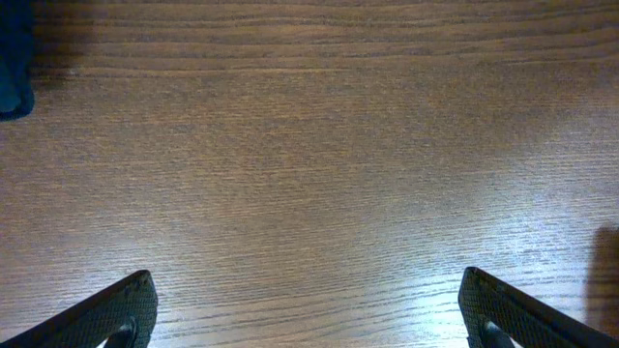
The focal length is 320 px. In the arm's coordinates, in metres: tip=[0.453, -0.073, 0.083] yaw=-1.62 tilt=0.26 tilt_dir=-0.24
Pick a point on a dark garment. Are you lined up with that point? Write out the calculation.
Dark garment: at (20, 102)
Going straight down, the gripper lands at: (301, 201)
Gap right in the picture ~ -0.125 m
Gap up in the picture ~ 0.054 m
Picture right, in the arm's axes = (cos(yaw), sin(yaw)) = (cos(-1.62), sin(-1.62)) = (-0.049, -0.999)
Picture up, in the arm's axes = (-sin(yaw), cos(yaw)) = (0.999, -0.049)
Move = gap right * picture right + gap up * picture up = -0.125 * (-0.049, -0.999) + 0.054 * (0.999, -0.049) = (0.060, 0.122) m
Goal = tip + move = (0.453, -0.073) + (0.060, 0.122) = (0.513, 0.049) m
Length of the move = sqrt(0.060**2 + 0.122**2) = 0.136 m
Lined up (within 0.02 m)? 0.136 >= 0.02, so no
